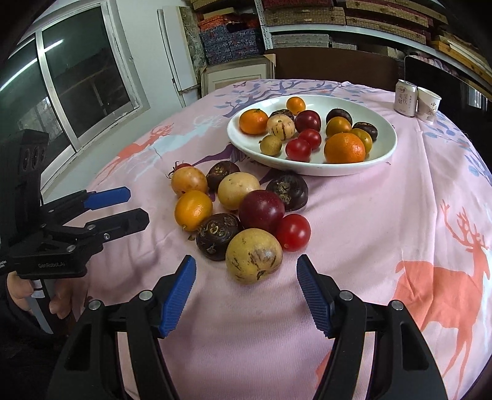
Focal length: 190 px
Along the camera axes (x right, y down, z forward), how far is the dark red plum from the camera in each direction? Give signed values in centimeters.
(1.1, 0.1, 14.8)
